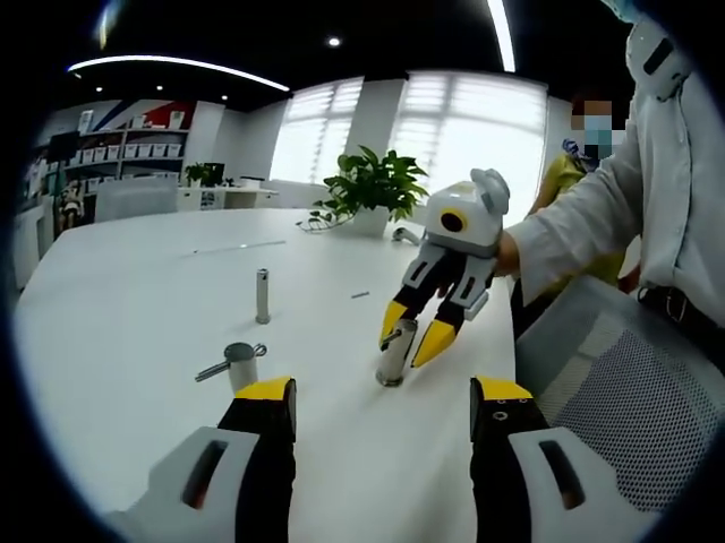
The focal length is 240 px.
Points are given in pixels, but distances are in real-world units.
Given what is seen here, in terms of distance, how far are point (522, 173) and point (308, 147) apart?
9.797ft

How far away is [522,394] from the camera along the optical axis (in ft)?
0.263

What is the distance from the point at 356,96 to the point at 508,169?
2.290m

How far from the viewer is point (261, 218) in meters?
0.858

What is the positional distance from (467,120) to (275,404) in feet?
9.308

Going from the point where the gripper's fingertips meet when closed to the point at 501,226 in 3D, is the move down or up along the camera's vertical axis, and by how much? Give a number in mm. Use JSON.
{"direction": "up", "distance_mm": 109}

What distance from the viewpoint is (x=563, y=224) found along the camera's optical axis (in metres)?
0.233

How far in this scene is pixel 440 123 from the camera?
7.335 ft

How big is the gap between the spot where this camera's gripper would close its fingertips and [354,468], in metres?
0.071

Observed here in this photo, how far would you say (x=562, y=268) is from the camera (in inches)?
9.62

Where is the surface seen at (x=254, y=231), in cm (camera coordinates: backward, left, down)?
(-64.2, 38.0, -13.3)

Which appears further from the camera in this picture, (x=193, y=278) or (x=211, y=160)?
(x=211, y=160)

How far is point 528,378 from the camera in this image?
0.259 meters

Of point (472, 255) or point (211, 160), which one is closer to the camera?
point (472, 255)

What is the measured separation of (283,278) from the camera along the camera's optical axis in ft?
1.245

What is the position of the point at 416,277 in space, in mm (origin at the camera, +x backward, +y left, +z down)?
(-245, -37, 3)

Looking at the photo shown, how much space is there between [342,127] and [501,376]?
11.418ft

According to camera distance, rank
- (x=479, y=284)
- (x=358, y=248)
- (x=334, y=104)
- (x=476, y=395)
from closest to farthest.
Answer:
(x=476, y=395) → (x=479, y=284) → (x=358, y=248) → (x=334, y=104)

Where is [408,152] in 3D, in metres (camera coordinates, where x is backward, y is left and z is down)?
(-2.473, -0.325, -1.414)

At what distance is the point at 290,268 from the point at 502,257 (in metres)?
0.357

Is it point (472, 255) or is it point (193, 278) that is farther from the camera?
point (193, 278)

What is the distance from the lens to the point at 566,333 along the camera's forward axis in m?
0.245

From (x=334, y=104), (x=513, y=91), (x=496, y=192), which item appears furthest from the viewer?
(x=334, y=104)

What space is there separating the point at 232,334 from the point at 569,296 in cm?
44.7

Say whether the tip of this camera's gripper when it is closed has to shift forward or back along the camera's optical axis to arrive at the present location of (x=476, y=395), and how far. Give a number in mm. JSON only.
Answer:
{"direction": "back", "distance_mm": 26}

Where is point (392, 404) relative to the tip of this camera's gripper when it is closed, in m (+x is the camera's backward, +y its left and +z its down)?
(-0.067, -0.007, 0.052)

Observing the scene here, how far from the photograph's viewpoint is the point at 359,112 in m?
2.640
